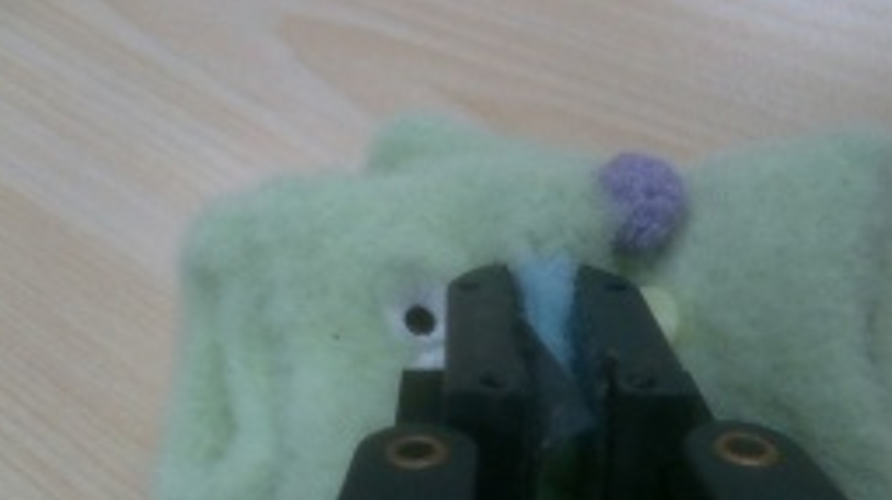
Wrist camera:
Operator: Does the purple pompom measure narrower than 2.7 cm? True or false?
Robot: true
Operator: Horizontally in the photo, is the path from the purple pompom to the pale green fuzzy cloth toy to the right or to the left?
Robot: left
Operator: To put the purple pompom at the pale green fuzzy cloth toy, which way in the frame must it move? Answer with up or down.
Robot: down
